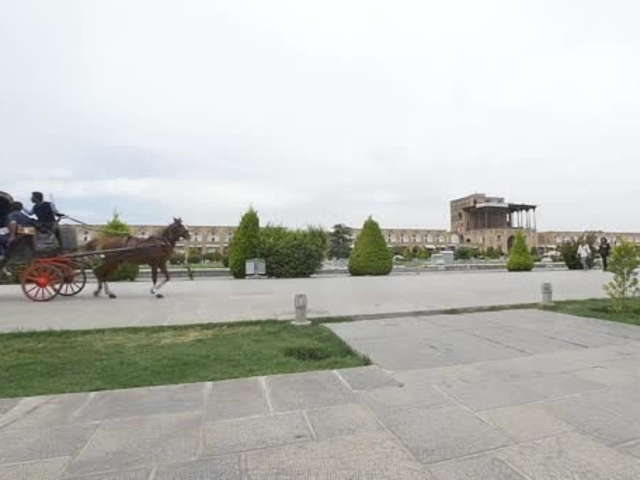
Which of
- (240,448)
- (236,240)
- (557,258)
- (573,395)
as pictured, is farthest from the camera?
(557,258)

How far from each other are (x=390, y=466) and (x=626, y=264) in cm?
750

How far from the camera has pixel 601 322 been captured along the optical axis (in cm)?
610

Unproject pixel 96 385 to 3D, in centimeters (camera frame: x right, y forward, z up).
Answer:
(-203, 362, -133)

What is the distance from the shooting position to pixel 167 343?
5156mm

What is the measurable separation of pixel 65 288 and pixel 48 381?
824 centimetres

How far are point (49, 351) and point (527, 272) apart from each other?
67.7 feet

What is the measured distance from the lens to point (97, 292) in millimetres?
10001

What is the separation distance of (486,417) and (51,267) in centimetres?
990

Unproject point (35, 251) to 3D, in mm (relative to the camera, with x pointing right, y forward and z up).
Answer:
(-6294, 8944, -270)

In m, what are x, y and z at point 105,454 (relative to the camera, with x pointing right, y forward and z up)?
(-1.26, 2.35, -1.28)

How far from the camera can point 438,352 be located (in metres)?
4.45

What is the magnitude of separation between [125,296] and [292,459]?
9152mm

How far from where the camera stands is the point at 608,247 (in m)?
18.0

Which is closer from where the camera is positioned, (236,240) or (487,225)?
(236,240)

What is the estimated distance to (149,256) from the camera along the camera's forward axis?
9908 millimetres

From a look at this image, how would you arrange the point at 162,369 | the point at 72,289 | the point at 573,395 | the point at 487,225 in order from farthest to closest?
1. the point at 487,225
2. the point at 72,289
3. the point at 162,369
4. the point at 573,395

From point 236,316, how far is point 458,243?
70.5m

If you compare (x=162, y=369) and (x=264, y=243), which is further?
(x=264, y=243)

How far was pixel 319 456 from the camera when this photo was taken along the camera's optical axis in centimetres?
221

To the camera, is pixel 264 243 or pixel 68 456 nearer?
pixel 68 456

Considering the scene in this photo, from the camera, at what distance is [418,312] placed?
7.06 meters

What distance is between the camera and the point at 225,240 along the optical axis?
7750cm
